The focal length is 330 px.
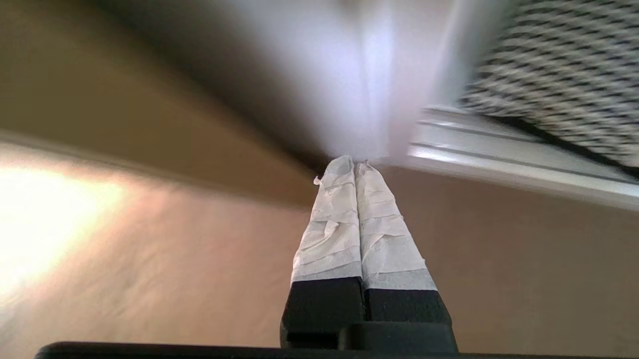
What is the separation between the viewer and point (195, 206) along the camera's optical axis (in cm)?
72.4

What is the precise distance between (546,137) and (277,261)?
20.83 inches

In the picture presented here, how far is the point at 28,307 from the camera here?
0.78 m

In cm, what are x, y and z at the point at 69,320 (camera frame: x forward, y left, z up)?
(76.0, 59.1, -32.0)

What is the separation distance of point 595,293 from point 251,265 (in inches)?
25.66

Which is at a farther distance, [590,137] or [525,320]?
[525,320]

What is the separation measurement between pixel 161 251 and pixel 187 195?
13.7cm

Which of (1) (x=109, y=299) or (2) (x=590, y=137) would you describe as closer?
(2) (x=590, y=137)

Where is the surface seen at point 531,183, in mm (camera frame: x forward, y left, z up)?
(588, -384, 2)

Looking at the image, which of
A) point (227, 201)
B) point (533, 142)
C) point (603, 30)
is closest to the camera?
point (603, 30)

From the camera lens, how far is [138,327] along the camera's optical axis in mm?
722

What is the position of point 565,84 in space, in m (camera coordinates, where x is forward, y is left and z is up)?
(0.445, -0.338, 0.139)

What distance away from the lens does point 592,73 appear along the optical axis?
0.44m

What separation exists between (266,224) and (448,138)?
0.40 meters

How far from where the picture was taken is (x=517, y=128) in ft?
1.66

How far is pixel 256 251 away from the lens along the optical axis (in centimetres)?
69.4

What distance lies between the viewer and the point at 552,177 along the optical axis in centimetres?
55.1

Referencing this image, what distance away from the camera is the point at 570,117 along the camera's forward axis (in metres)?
0.45

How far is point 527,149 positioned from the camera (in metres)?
0.56

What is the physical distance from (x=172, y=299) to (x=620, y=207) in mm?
903

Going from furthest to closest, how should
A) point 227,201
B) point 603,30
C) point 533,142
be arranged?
point 227,201
point 533,142
point 603,30

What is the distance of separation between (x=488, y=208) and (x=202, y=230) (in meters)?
0.59

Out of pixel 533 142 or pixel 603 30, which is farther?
pixel 533 142
